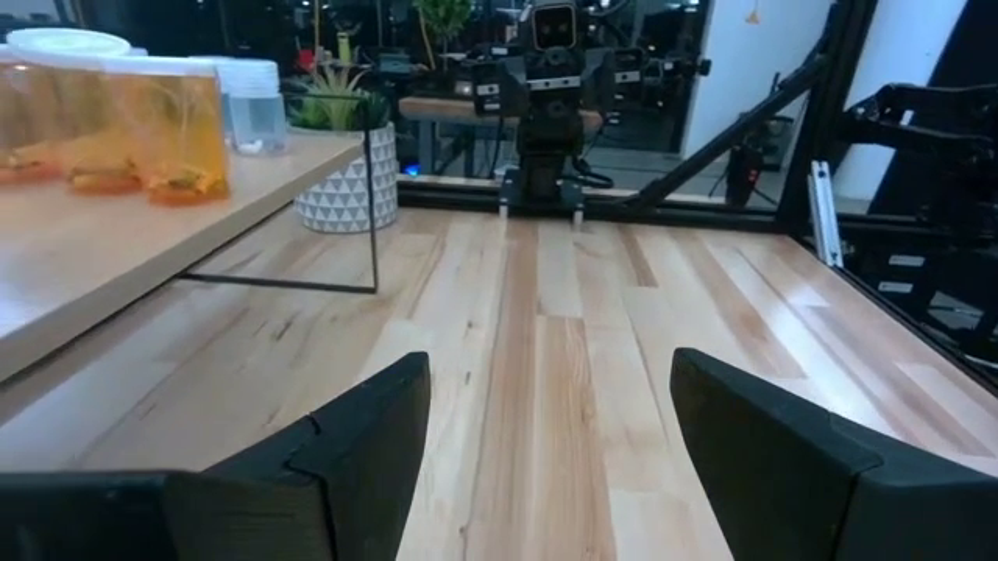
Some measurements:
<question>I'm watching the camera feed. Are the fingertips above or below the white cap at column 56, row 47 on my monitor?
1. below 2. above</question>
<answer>1.</answer>
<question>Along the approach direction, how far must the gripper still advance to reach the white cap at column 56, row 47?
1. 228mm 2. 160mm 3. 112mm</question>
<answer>2.</answer>
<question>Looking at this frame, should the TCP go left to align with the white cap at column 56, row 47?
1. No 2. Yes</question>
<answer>2.</answer>
